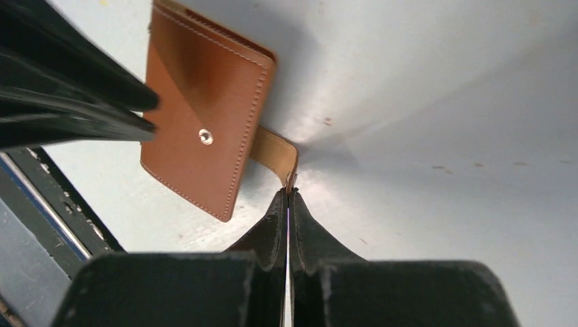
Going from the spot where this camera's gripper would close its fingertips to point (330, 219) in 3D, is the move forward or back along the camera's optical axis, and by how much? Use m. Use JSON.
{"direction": "forward", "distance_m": 0.025}

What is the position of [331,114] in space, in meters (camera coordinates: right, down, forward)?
(0.020, -0.024, 0.147)

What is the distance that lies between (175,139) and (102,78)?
55 millimetres

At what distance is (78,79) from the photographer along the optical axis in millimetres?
106

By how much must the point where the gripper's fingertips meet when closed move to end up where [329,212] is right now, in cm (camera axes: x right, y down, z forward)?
(2.4, 1.2, 2.3)

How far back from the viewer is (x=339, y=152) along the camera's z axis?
154 millimetres

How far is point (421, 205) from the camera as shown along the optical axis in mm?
149

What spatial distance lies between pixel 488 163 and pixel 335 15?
0.308 feet

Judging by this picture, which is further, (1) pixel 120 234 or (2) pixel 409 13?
(1) pixel 120 234

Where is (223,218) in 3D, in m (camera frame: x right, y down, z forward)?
(-0.040, 0.032, 0.172)

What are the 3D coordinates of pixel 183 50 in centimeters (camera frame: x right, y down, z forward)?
(-5.3, -5.5, 14.2)

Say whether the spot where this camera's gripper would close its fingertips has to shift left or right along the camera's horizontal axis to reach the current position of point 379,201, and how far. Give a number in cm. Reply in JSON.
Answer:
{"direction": "right", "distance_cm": 4.9}

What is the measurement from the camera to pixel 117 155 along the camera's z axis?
22.7 cm

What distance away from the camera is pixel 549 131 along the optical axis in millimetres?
116

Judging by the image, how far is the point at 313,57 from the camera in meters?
0.139

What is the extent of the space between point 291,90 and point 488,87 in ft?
0.283

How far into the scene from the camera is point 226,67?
138 millimetres

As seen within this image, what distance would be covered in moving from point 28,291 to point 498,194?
59.4 centimetres

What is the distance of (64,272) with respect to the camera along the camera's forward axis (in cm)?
35.1

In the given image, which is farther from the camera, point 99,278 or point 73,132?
point 73,132

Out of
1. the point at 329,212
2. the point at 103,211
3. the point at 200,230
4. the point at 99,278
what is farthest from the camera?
the point at 103,211

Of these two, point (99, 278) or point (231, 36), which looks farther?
point (231, 36)

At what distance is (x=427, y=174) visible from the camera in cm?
14.2

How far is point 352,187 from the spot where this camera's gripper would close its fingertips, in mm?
37

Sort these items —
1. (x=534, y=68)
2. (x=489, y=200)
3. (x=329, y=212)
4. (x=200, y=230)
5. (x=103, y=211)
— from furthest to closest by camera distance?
(x=103, y=211) > (x=200, y=230) > (x=329, y=212) > (x=489, y=200) > (x=534, y=68)

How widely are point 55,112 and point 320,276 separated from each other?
0.381 feet

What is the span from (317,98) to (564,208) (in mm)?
118
